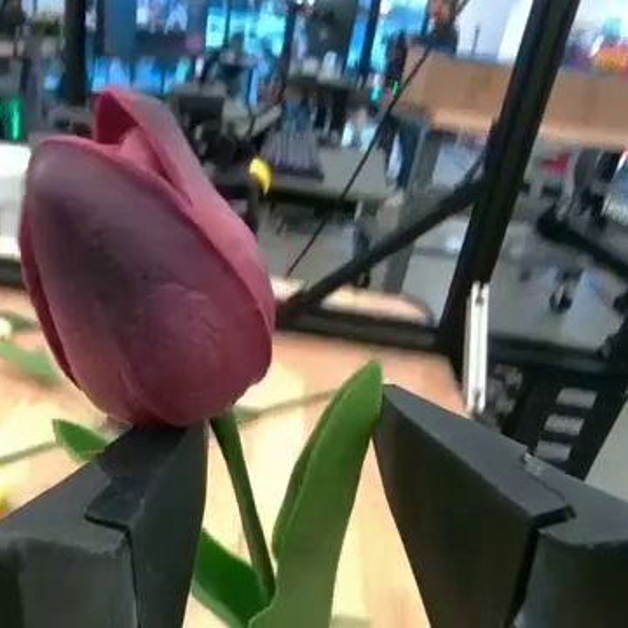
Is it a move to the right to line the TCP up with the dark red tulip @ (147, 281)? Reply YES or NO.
NO
